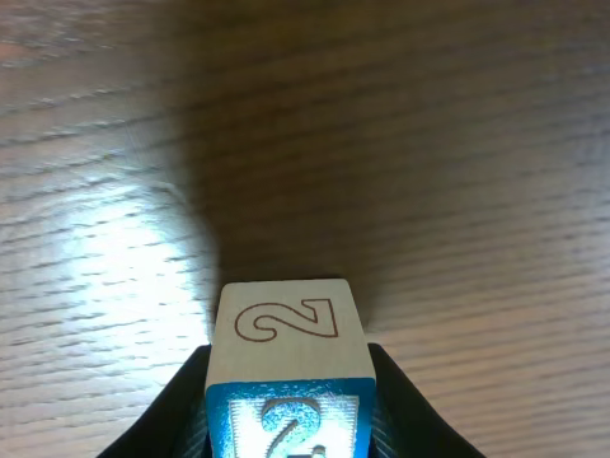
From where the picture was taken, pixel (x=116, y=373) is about 105 mm away.
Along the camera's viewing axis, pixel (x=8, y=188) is 81 mm out.
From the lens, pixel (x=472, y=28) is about 78 mm away.
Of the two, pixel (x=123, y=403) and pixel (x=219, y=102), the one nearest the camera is pixel (x=219, y=102).
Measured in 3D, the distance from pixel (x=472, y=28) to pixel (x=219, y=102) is 49 mm.
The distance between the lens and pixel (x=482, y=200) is 94 mm.
